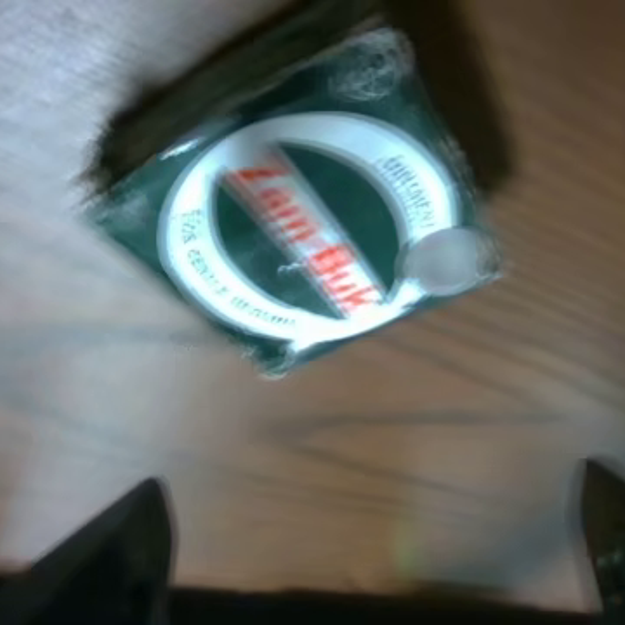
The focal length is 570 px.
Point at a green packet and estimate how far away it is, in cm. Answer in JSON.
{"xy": [289, 200], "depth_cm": 10.0}
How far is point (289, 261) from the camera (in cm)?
10.9
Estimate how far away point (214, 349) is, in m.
0.167
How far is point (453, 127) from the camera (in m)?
0.125
